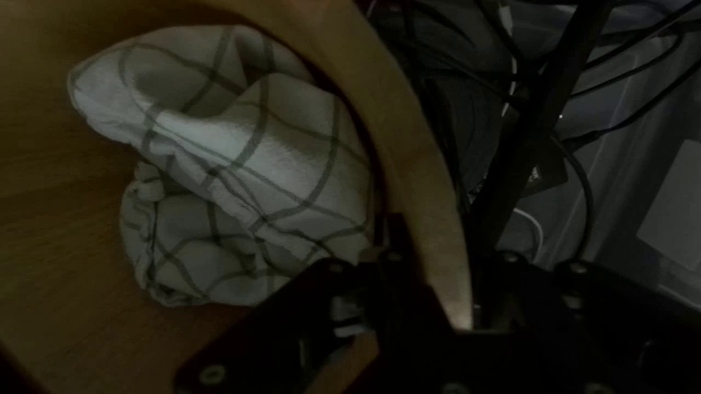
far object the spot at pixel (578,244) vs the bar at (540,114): the spot at pixel (578,244)
